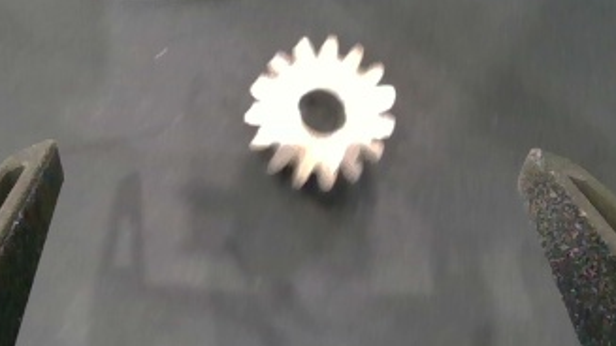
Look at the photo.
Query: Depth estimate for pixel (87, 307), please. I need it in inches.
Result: 7.6 inches
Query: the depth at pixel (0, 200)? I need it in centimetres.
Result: 10.0 centimetres
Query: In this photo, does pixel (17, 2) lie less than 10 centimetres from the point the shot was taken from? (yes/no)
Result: no
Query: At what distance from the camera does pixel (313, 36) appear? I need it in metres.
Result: 0.201 metres
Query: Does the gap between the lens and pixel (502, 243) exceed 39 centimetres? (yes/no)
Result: no
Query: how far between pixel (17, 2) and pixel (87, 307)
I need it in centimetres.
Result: 10.2 centimetres
